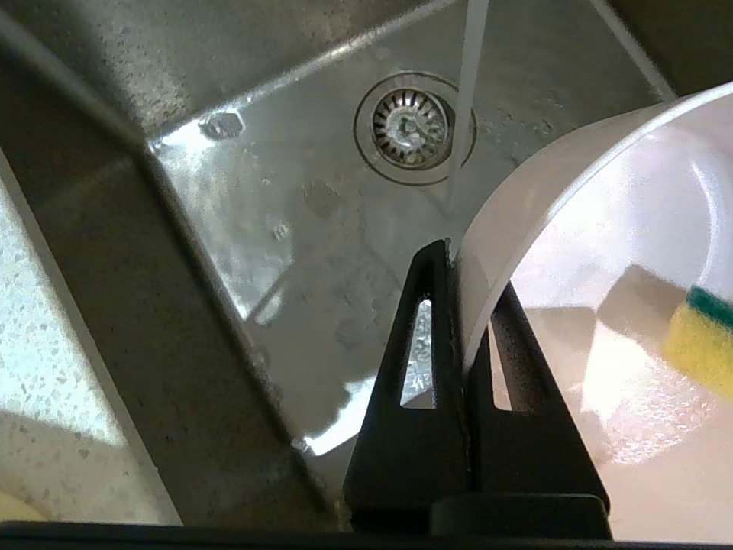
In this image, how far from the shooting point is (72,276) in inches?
10.08

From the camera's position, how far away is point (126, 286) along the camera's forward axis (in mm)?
307

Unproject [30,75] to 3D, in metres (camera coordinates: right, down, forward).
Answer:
(-0.218, -0.130, 0.338)

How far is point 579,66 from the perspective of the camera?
485 mm

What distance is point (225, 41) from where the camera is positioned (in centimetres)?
42.1

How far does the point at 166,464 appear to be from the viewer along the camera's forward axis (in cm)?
23.9

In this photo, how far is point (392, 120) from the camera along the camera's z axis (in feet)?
1.589

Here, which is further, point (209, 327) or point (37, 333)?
point (209, 327)

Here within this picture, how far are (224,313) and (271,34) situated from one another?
0.808 ft

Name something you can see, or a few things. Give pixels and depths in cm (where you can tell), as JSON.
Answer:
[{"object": "pale pink bowl", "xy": [676, 228]}, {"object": "sink", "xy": [278, 228], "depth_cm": 46.2}, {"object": "drain strainer", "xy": [411, 127], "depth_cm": 48.3}]

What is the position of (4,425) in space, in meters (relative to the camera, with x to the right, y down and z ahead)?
(-0.153, 0.064, 0.219)

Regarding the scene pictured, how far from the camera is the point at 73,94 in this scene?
0.383 metres

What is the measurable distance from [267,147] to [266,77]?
6.9 centimetres

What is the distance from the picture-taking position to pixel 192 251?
1.499ft

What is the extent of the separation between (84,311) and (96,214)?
10.0 cm

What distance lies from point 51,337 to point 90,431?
0.046 metres

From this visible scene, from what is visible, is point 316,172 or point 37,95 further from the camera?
point 316,172

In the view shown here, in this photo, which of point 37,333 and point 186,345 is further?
point 186,345
